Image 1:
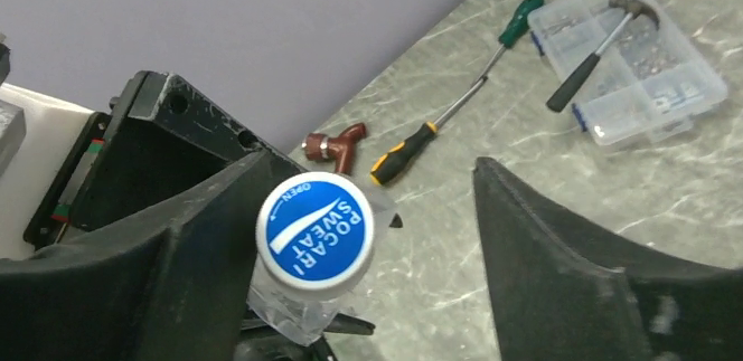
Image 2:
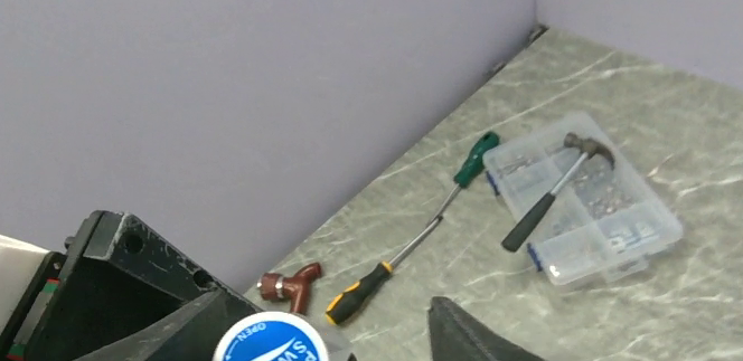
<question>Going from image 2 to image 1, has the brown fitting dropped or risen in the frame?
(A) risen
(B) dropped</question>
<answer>A</answer>
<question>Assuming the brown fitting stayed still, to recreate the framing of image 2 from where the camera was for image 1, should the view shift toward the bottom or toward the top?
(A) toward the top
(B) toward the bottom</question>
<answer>A</answer>
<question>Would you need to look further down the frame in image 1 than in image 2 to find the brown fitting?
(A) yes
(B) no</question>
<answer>B</answer>
